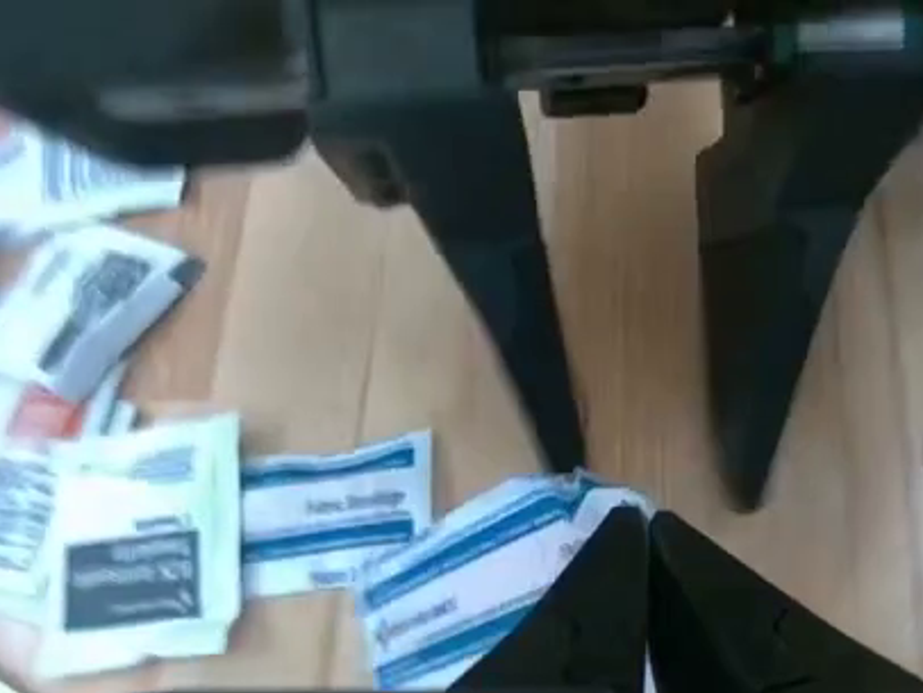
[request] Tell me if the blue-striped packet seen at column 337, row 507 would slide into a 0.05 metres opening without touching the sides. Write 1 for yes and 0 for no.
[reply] 1
